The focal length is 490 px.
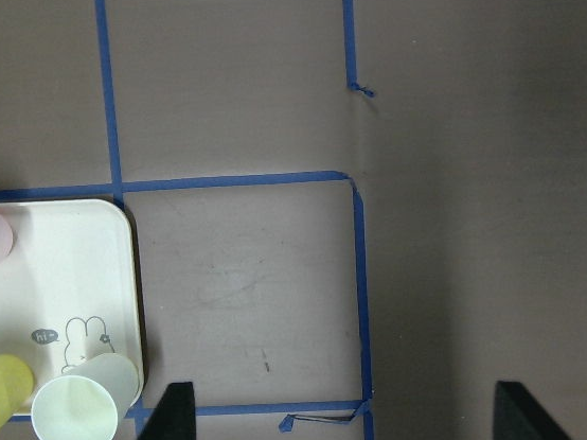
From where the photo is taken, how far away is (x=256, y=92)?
0.48 meters

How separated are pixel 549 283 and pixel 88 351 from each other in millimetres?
479

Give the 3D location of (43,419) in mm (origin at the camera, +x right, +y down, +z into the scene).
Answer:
(-226, 181, 455)

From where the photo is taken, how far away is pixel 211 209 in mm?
499

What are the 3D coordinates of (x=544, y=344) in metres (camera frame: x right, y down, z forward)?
(0.255, 0.126, 0.493)

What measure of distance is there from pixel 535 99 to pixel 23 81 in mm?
505

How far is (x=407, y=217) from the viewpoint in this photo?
488 millimetres

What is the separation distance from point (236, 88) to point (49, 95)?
188 mm

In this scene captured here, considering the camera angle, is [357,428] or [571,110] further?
[357,428]

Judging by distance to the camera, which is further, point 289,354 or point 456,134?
point 289,354

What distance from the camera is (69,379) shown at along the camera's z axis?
49.0 cm

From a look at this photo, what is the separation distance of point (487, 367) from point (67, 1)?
557mm

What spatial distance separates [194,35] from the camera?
48.3 centimetres

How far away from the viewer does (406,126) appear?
1.571 feet

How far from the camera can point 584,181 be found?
0.47 m

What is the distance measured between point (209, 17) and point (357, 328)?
1.123ft

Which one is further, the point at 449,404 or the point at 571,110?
the point at 449,404

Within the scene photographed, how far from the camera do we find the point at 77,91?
495 mm

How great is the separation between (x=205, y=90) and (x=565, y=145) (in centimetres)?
35.8

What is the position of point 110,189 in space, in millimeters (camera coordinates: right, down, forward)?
(-185, -31, 504)

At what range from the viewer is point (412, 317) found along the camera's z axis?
49.8 cm
